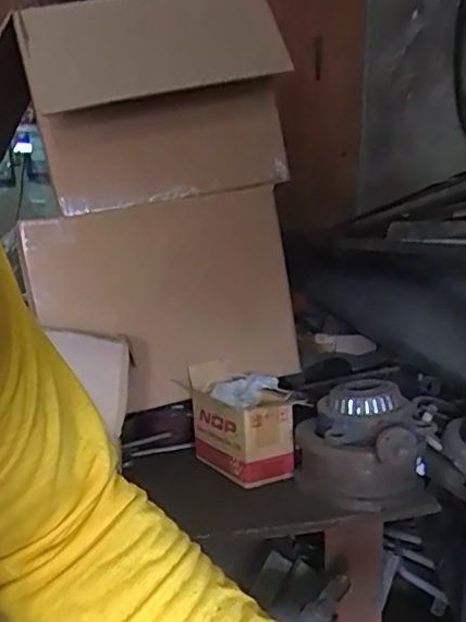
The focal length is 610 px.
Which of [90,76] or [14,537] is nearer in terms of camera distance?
[14,537]

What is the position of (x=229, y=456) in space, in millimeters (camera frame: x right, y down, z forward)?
(-7, 273, 1116)

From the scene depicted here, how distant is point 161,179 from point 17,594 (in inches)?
42.88

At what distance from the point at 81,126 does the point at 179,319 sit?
48.3 centimetres

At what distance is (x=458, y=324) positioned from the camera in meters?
1.281

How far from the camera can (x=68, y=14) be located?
1.182 m

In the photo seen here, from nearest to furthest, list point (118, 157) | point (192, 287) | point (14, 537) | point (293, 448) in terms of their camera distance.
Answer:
point (14, 537)
point (293, 448)
point (118, 157)
point (192, 287)

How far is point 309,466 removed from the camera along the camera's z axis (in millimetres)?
1061

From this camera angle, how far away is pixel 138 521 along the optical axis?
1.077ft

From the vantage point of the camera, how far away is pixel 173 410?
4.404 ft

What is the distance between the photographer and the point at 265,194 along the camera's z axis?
1.287 m

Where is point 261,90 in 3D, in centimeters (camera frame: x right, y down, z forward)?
(5.9, -45.5, 130.5)

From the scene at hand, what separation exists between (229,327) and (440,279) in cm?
47.1

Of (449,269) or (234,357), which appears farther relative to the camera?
(234,357)

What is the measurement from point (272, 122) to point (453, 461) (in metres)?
0.769

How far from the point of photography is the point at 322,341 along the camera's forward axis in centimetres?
175.9

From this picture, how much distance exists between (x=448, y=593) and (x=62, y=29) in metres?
1.383

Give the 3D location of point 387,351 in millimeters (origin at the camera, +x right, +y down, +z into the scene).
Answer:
(399, 107, 1584)

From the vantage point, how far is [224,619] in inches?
12.05

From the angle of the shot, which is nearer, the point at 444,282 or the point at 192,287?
the point at 444,282

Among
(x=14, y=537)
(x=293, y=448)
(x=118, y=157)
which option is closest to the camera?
(x=14, y=537)

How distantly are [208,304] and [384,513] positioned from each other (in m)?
0.658

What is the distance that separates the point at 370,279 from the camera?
1.359 meters
